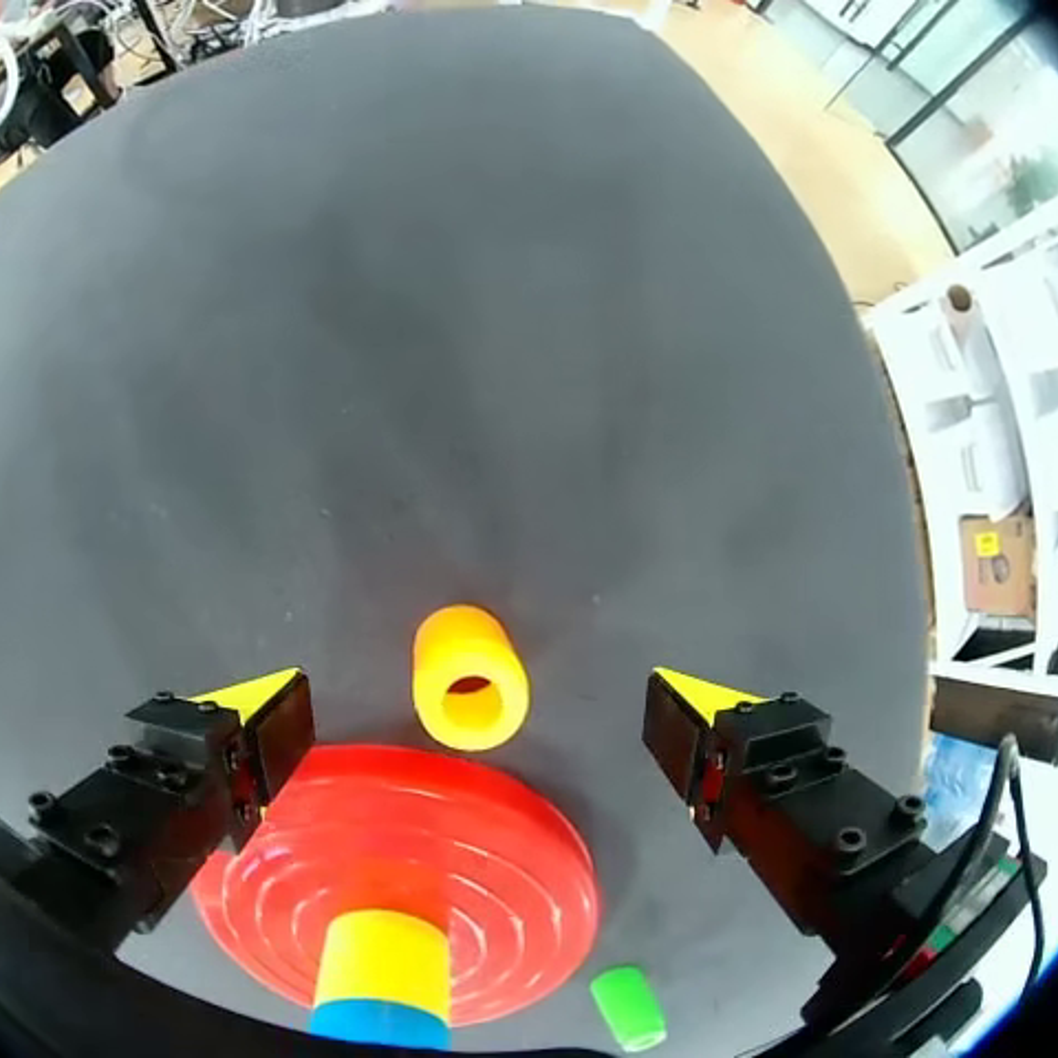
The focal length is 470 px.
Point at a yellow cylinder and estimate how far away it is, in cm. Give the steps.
Pixel: (470, 677)
Edge pixels: (413, 677), (525, 677)
Size in the image = 525 - 413 = 112 px
Physical size ≈ 2.7 cm
Distance from the camera = focal length × physical size / size in the image = 470 × 2.7 / 112 = 11.3 cm
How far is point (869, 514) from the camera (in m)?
0.181
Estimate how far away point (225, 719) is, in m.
0.068
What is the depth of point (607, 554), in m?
0.163
